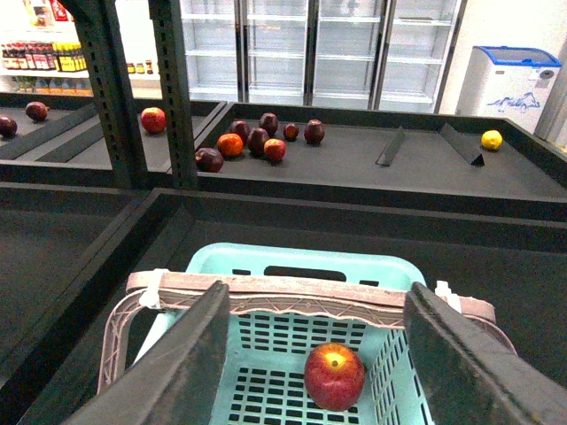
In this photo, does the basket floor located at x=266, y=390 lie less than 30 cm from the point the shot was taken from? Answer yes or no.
No
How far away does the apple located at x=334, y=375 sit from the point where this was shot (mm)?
Looks like 440 mm.
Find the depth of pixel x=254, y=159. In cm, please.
123.2 cm, roughly.
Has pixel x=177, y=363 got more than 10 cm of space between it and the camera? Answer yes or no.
No
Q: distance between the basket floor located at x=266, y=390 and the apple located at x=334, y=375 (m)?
Approximately 0.113 m.
